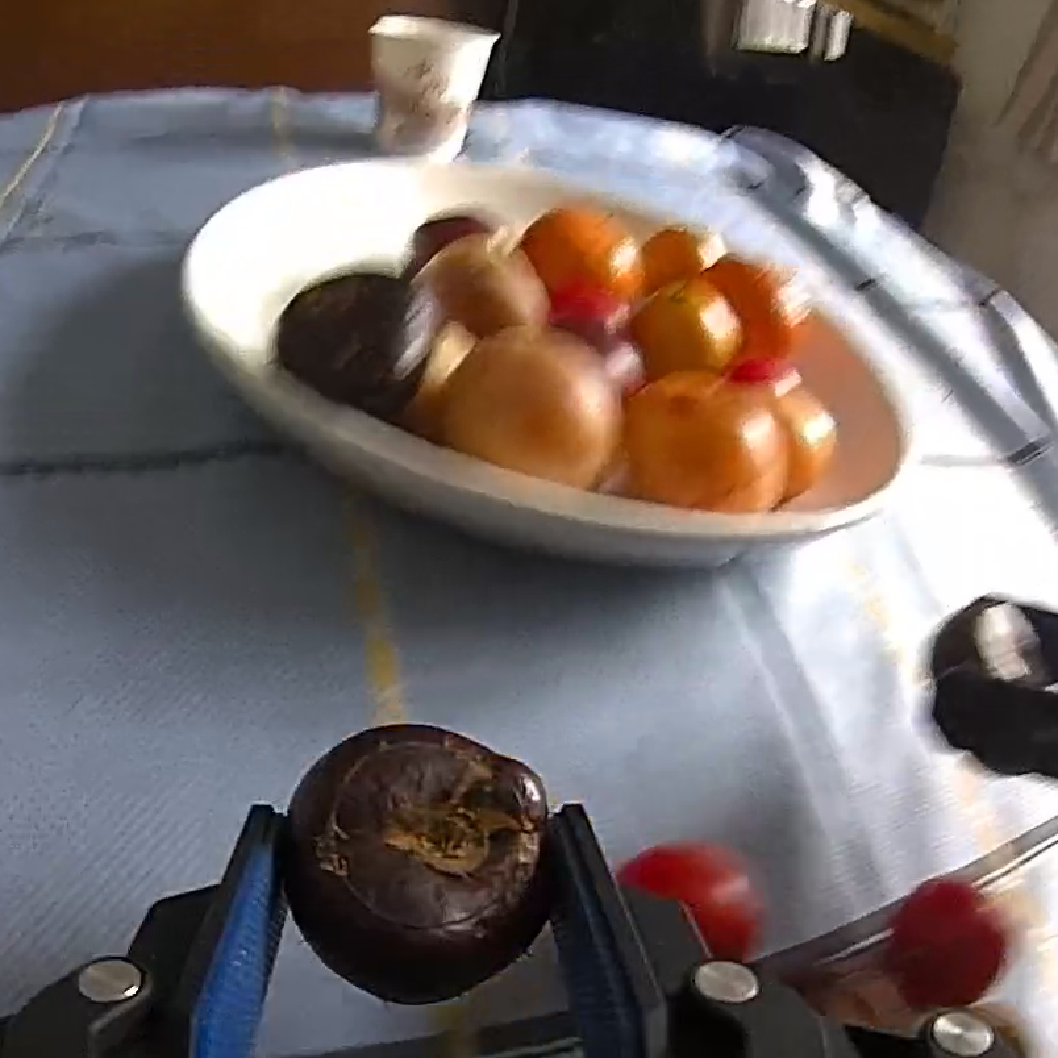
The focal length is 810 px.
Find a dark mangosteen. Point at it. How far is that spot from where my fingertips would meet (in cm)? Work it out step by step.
Where the fingertips would meet: pixel (413, 843), depth ~ 13.1 cm
Dark mangosteen: pixel (419, 862), depth ~ 10.8 cm
Ahead = object depth - fingertip depth = 10.8 - 13.1 = -2.3 cm
Right of the fingertips ~ 0.1 cm
Down from the fingertips ~ -0.3 cm
Distance = sqrt(ahead**2 + right**2 + down**2) = sqrt((-2.3)**2 + 0.1**2 + (-0.3)**2) = 2.3 cm
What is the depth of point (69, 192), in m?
0.354
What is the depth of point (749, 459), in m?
0.186
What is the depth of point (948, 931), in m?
0.132
